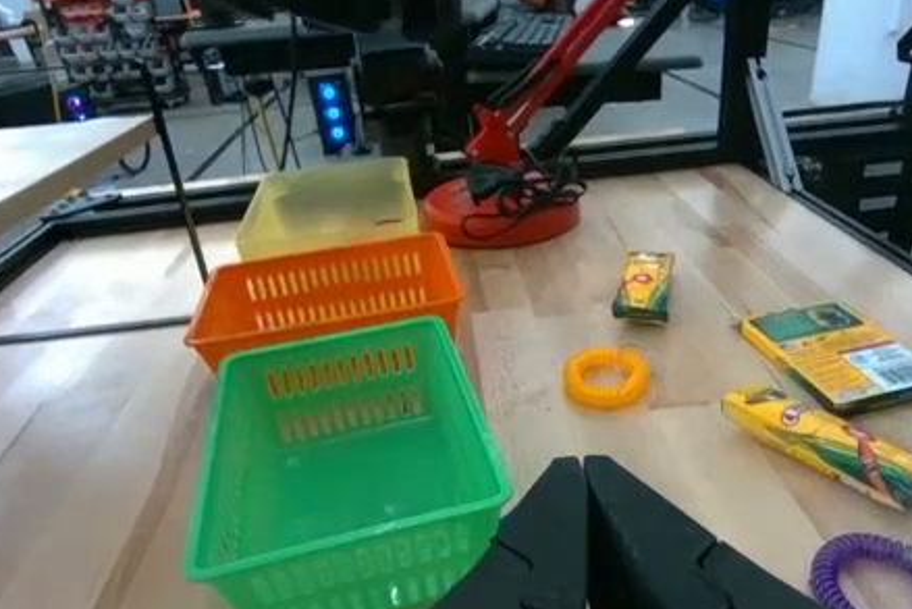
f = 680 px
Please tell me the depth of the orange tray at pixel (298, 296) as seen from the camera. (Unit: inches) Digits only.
18
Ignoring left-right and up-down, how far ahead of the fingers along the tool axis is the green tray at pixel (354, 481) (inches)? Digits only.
8
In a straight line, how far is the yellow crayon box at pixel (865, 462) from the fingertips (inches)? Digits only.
9
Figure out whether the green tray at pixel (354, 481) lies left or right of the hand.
left
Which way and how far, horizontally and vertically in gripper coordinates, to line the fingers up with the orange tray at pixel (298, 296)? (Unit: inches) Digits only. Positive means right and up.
-6, -2
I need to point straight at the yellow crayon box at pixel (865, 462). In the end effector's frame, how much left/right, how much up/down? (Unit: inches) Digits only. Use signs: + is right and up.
5, -3
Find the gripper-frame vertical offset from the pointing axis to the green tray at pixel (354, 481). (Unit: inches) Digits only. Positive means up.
-4
